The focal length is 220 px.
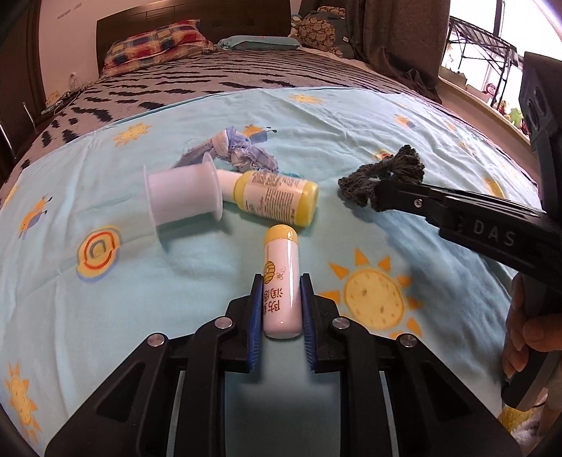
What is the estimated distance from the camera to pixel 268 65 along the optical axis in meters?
0.592

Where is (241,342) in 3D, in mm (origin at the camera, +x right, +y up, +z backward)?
(-14, -41, -71)

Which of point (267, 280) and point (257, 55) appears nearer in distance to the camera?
point (267, 280)

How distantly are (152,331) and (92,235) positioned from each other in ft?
0.324

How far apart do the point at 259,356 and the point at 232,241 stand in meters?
0.072

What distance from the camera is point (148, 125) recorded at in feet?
0.835

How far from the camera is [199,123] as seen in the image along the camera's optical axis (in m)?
0.252

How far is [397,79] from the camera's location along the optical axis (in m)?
0.869

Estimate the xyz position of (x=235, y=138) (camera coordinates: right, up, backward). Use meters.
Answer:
(-0.034, 0.068, -0.156)

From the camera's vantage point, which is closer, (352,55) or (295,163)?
(295,163)

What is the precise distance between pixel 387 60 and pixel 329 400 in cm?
141.3

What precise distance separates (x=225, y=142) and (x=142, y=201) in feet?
0.272

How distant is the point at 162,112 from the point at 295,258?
330 millimetres

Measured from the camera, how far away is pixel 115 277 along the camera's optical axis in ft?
0.357

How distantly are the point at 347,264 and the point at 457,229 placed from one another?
0.237ft

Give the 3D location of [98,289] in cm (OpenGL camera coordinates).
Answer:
(-11.6, -3.9, -10.1)

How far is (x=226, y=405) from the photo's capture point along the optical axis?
2.99 inches

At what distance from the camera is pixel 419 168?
130 millimetres

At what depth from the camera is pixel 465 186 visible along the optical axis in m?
0.193

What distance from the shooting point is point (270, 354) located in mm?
95

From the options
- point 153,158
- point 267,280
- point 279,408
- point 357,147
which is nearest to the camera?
point 279,408

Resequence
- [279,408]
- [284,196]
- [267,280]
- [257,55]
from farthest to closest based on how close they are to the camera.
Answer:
1. [257,55]
2. [284,196]
3. [267,280]
4. [279,408]

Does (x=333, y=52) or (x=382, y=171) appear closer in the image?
(x=382, y=171)
